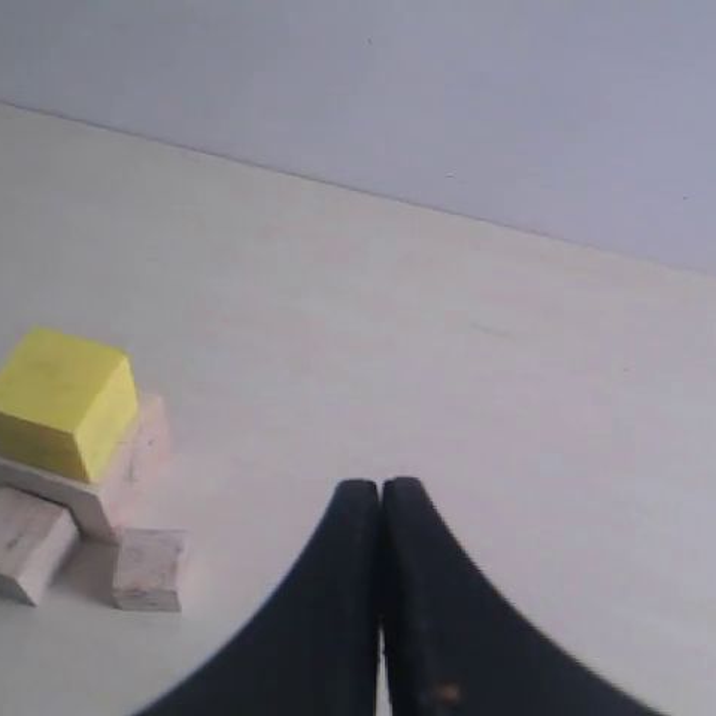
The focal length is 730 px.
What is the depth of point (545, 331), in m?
0.66
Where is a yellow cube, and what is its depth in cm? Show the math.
Location: (60, 406)
Opposite edges: (37, 467), (78, 338)
Apparent size = sqrt((78 - 37)**2 + (467 - 338)**2) = 135 px
True size ~ 8.2 cm
Depth = focal length * true size / apparent size = 730 * 8.2 / 135 = 44.3 cm
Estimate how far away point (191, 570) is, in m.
0.50
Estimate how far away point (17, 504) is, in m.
0.46
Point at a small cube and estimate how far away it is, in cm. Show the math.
Location: (149, 573)
Opposite edges: (145, 611), (152, 529)
Apparent size = sqrt((152 - 145)**2 + (611 - 529)**2) = 82 px
True size ~ 5.1 cm
Depth = focal length * true size / apparent size = 730 * 5.1 / 82 = 45.4 cm
